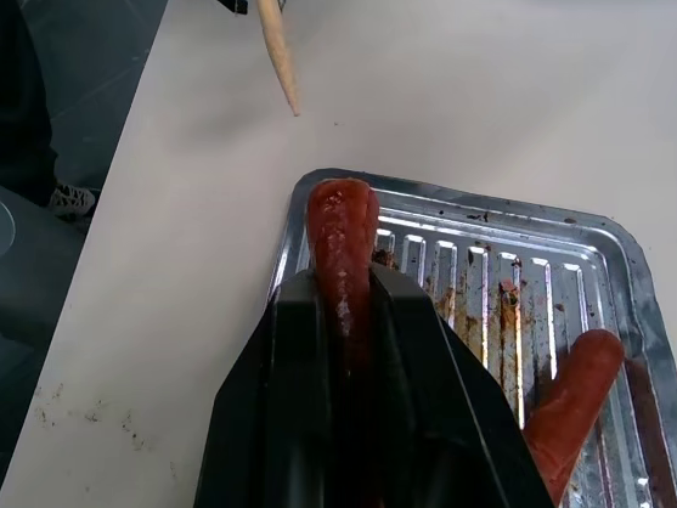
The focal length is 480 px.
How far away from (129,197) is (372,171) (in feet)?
0.332

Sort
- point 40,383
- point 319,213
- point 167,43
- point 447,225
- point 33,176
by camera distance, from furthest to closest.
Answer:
point 33,176 > point 167,43 > point 447,225 > point 40,383 > point 319,213

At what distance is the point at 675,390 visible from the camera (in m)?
0.155

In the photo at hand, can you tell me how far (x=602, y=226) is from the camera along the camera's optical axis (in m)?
0.187

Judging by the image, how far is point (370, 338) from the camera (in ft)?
0.258

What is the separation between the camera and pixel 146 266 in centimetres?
17.5

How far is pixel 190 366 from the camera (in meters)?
0.157

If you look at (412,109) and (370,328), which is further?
(412,109)

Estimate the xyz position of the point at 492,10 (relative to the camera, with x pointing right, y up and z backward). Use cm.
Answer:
(8.7, 13.8, -26.9)

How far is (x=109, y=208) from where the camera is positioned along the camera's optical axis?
0.610ft

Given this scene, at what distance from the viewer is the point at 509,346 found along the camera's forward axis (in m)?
0.168

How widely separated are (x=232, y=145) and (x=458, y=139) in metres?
0.102

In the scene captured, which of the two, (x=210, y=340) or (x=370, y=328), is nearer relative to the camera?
(x=370, y=328)

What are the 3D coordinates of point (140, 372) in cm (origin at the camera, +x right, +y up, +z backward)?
(-6.6, -3.9, -15.6)

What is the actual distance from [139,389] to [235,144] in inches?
4.28

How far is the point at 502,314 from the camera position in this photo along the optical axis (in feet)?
0.568

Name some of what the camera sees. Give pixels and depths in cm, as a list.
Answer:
- sausage [342,243]: 8.7 cm

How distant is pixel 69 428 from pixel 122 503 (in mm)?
29
